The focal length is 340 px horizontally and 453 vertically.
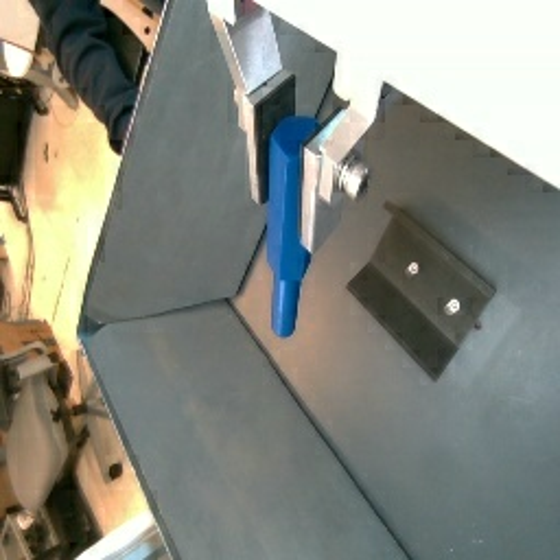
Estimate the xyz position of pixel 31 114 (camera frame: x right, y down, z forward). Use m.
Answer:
(-1.877, -0.959, 2.620)

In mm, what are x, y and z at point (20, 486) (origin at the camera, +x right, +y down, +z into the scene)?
(-1512, 930, 2021)

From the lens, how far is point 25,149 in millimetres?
2711

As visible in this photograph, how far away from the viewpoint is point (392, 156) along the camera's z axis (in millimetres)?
400

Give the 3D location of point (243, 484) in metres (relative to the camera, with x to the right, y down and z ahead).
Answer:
(-0.037, 0.191, 0.422)

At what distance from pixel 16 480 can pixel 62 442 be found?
467 mm

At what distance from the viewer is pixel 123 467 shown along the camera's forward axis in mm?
1995

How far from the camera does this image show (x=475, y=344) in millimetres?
350

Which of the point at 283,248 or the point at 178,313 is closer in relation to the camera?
the point at 283,248

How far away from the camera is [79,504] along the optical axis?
2.310 meters

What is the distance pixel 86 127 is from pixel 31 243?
1.027m

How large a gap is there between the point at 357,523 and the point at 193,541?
0.193 m

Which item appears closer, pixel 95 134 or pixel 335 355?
pixel 335 355

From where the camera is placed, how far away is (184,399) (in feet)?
1.560

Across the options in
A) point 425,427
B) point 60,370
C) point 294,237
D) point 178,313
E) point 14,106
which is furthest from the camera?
point 14,106

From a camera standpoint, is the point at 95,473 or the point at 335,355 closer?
the point at 335,355

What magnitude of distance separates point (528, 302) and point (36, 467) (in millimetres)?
2372

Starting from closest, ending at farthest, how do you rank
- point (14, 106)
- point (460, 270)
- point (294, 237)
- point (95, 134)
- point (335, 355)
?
point (294, 237) → point (460, 270) → point (335, 355) → point (95, 134) → point (14, 106)

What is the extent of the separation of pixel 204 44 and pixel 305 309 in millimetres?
284

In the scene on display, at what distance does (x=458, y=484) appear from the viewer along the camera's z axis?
358 millimetres

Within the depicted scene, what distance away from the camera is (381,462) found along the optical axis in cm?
40.5

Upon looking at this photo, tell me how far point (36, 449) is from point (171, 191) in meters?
2.039

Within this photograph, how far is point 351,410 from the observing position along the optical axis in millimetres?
428
